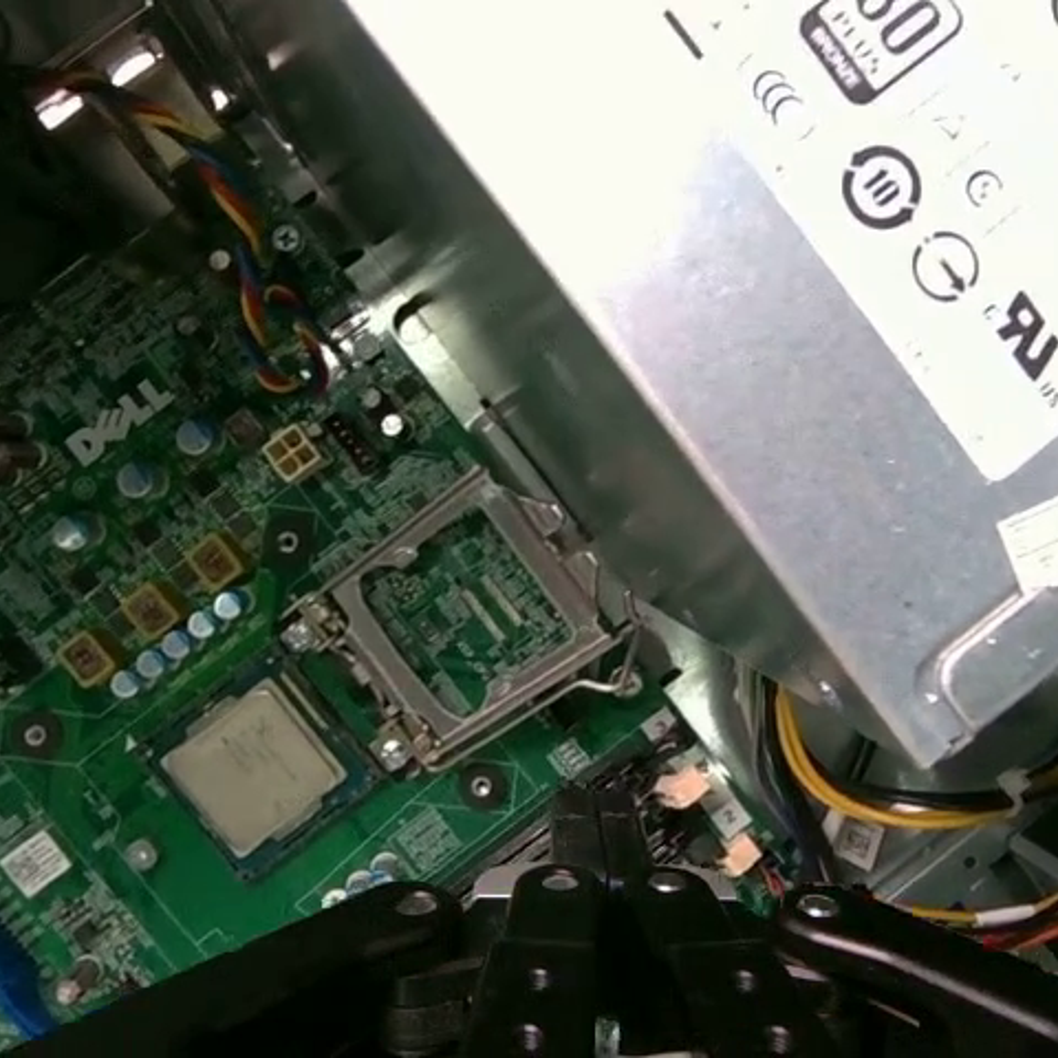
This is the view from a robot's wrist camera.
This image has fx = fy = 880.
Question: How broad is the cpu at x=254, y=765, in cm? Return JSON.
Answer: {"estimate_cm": 3.4}

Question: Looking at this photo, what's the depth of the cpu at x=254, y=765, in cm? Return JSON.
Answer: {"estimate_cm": 20.3}

